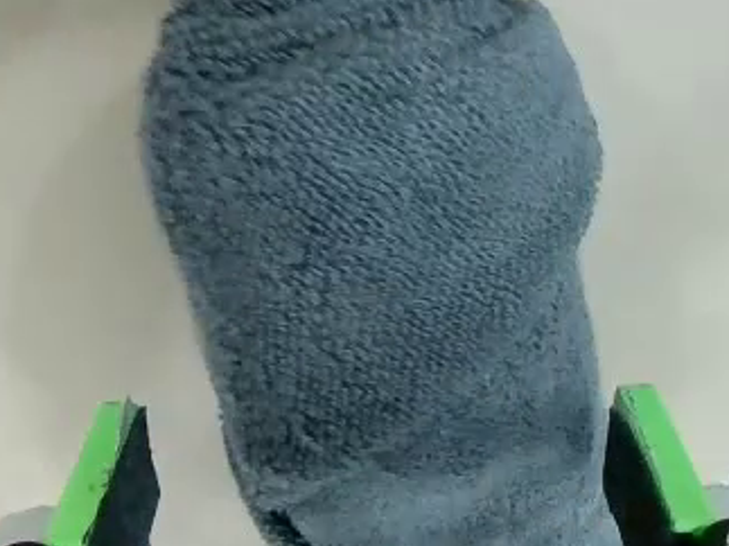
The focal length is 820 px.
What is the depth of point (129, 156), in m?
0.168
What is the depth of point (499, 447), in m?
0.135
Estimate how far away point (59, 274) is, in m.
0.169
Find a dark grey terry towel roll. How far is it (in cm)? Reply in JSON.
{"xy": [371, 141], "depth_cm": 10.8}
